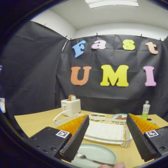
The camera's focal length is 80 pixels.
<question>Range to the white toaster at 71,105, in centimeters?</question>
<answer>66 centimeters</answer>
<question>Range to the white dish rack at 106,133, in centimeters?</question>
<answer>33 centimeters</answer>
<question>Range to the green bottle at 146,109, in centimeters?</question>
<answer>41 centimeters</answer>
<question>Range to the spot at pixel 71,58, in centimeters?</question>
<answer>115 centimeters</answer>
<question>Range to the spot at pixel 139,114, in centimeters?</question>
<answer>65 centimeters</answer>
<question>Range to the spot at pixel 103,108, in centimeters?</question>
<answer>86 centimeters</answer>
